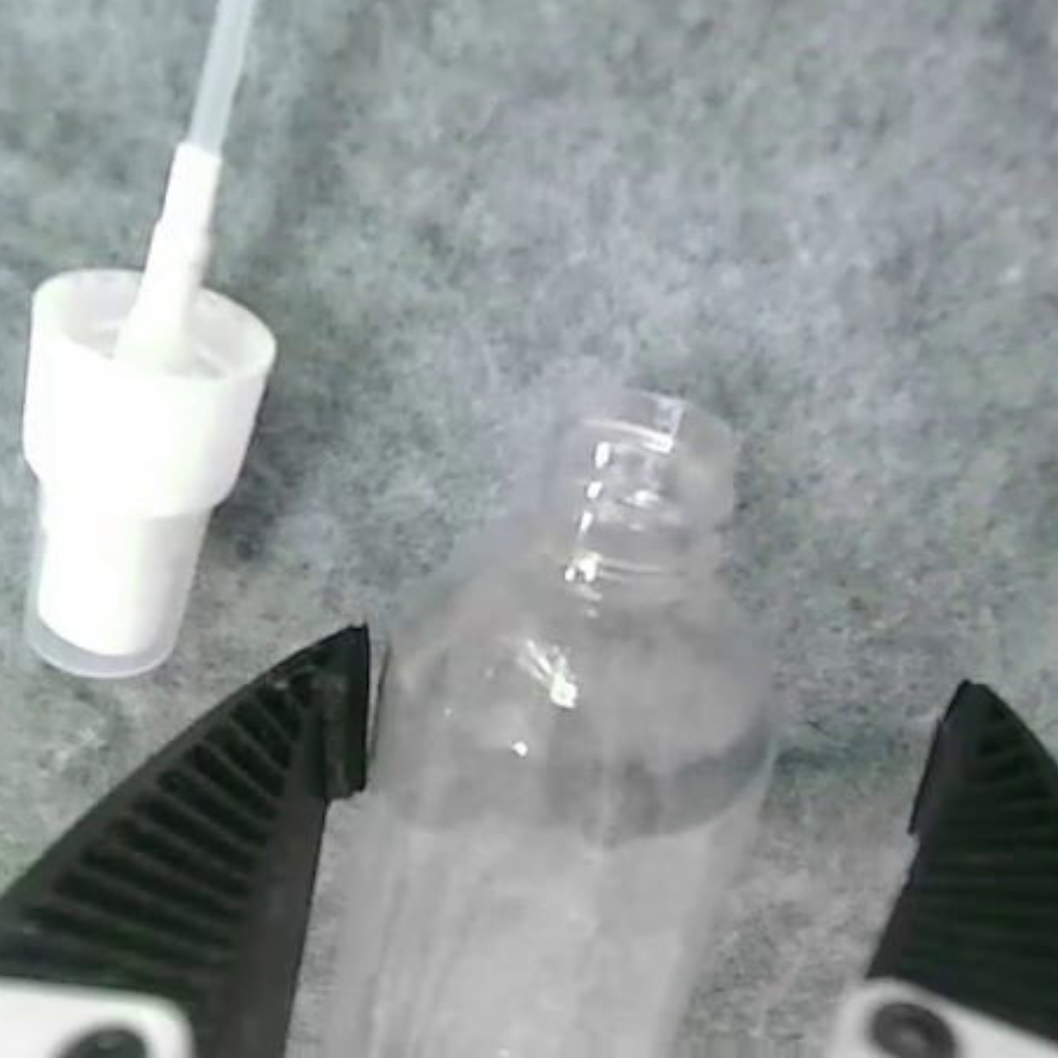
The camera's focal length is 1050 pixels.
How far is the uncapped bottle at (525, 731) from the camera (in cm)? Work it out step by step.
True span ≈ 5.4 cm
Endpoints: (380, 705), (768, 775)
Span in the image = √((768 - 380)² + (775 - 705)²) = 394 px
Distance = focal length × true span / span in the image = 1050 × 5.4 / 394 = 14.4 cm
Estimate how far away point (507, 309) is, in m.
0.118
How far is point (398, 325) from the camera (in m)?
0.119
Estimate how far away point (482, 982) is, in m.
0.161
